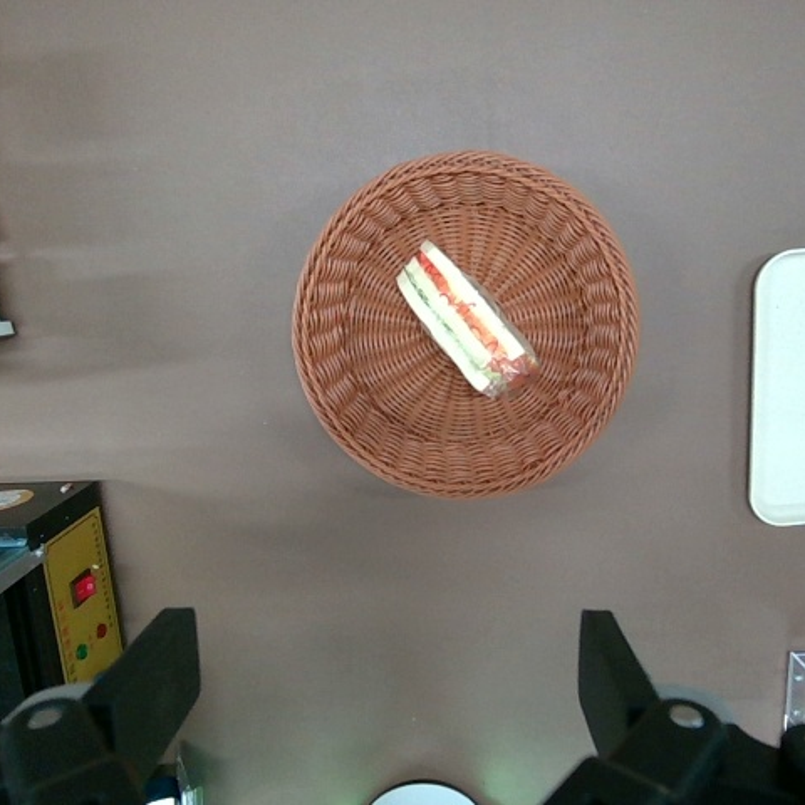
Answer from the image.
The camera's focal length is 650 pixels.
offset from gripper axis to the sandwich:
right by 3.3cm; up by 6.4cm
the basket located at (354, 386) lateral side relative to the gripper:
left
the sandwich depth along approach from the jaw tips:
35.8cm
